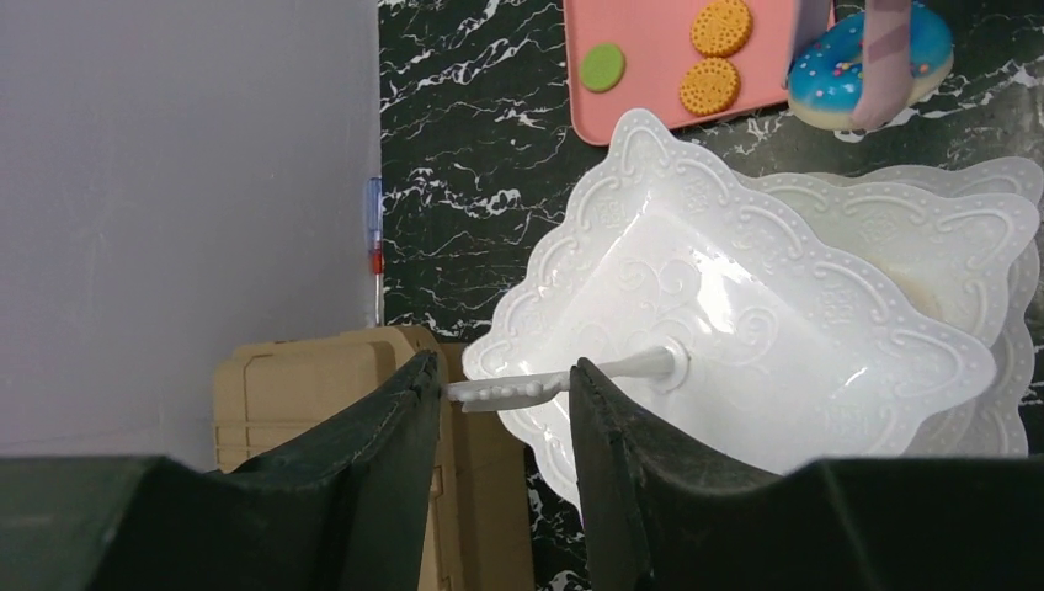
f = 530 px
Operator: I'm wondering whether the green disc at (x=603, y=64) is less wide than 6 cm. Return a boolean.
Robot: True
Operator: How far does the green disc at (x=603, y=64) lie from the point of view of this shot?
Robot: 0.497 m
